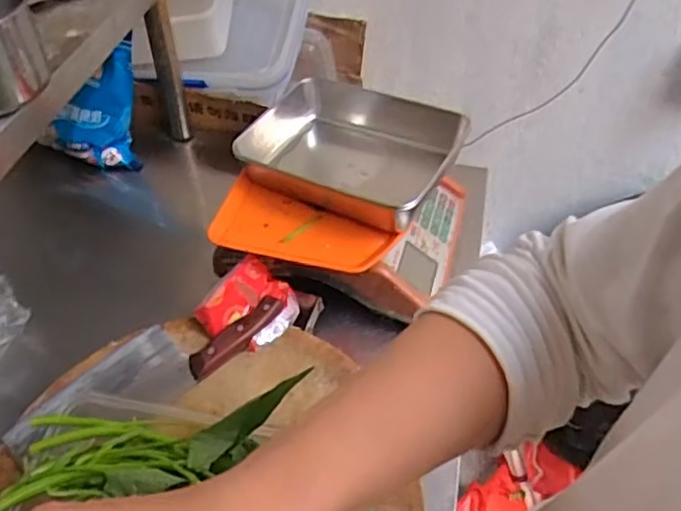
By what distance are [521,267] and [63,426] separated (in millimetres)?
447

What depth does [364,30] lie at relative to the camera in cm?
119.6

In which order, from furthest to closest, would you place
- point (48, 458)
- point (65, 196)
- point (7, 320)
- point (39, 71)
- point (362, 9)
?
point (362, 9) → point (65, 196) → point (7, 320) → point (39, 71) → point (48, 458)

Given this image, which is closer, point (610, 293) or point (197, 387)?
point (610, 293)

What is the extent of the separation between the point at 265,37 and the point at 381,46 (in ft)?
0.791

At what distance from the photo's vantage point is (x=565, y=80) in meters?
1.154

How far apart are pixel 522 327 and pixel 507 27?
0.972m

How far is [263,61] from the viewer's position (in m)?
1.135

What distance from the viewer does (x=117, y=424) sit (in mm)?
573

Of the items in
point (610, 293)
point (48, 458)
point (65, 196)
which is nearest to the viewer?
point (610, 293)

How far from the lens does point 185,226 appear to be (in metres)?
1.143

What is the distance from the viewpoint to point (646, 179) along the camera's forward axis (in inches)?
50.83

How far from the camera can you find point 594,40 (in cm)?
109.5

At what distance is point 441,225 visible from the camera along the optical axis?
85.6 centimetres

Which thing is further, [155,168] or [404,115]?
[155,168]

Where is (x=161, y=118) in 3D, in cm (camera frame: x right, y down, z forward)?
(-31.8, -24.4, 109.4)

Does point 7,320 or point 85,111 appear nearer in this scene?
point 7,320

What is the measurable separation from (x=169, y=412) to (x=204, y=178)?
0.539 meters

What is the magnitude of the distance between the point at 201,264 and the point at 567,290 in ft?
3.109

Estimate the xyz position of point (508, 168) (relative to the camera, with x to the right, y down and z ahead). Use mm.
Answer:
(351, -184, 1342)

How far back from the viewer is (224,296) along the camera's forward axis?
0.705 meters

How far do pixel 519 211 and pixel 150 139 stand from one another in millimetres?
825

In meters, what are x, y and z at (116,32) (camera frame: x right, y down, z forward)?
(-0.278, -0.277, 0.756)
